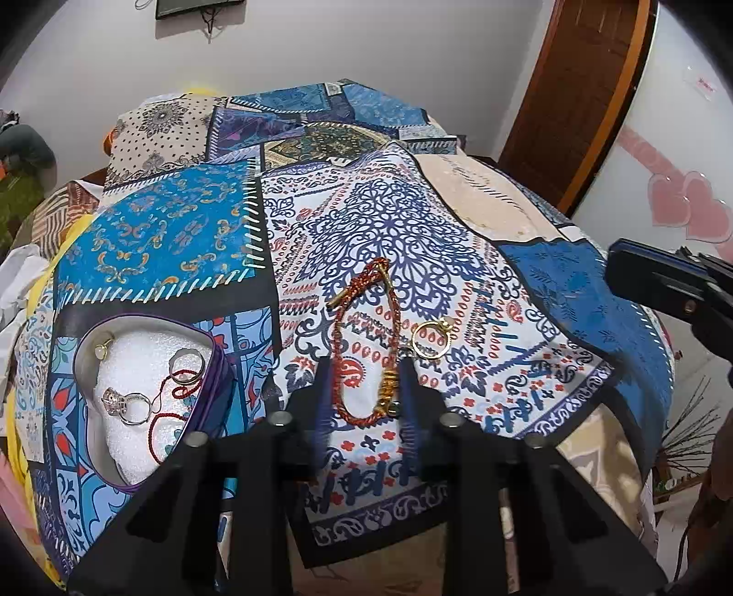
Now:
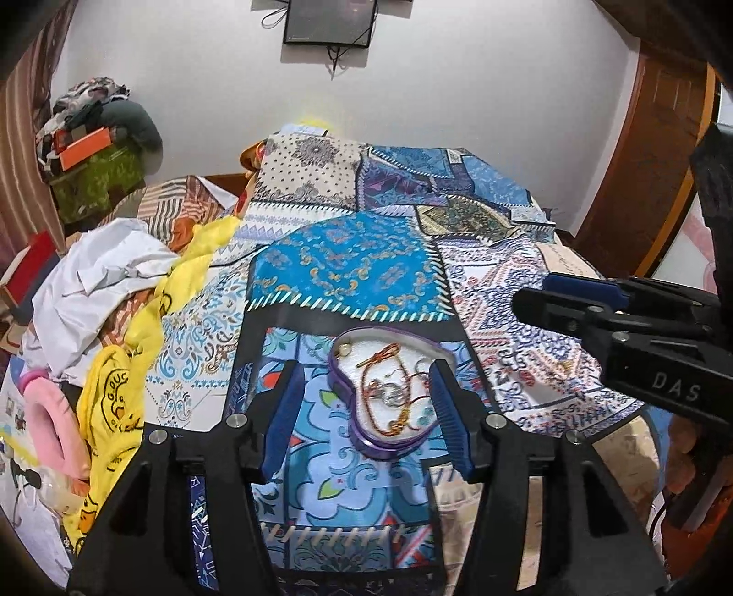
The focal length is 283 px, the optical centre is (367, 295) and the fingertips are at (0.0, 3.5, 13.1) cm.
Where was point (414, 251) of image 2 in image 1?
[229, 194]
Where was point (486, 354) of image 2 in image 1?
[289, 328]
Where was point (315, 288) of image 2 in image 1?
[98, 277]
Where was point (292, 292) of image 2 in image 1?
[75, 289]
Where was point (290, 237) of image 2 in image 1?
[94, 223]
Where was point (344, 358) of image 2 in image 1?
[103, 364]
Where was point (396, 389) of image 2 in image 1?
[145, 402]
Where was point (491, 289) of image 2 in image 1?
[322, 218]
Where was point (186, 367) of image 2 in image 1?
[30, 396]
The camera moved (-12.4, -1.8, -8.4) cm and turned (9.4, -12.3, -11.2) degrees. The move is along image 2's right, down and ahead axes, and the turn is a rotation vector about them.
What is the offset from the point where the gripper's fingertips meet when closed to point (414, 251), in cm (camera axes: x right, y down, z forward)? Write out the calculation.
Match in image 1: (229, 194)
Lens distortion: too large to triangulate
Depth ≈ 36.4 cm
Right of the camera ≈ 6.2 cm
Down from the camera ≈ -5.8 cm
Offset = (right, down, depth) - fingertips = (6.2, -5.8, 36.4) - (0.0, 3.5, 13.1) = (6.2, -9.3, 23.3) cm
Between the fingers? no
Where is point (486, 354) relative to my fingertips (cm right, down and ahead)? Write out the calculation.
Match in image 1: (289, 328)
Lens distortion: too large to triangulate
Depth ≈ 23.3 cm
Right of the camera ≈ 10.7 cm
Down from the camera ≈ 5.3 cm
Offset = (right, down, depth) - fingertips = (10.7, 5.3, 23.3) - (0.0, 3.5, 13.1) = (10.7, 1.8, 10.2) cm
Between the fingers? no
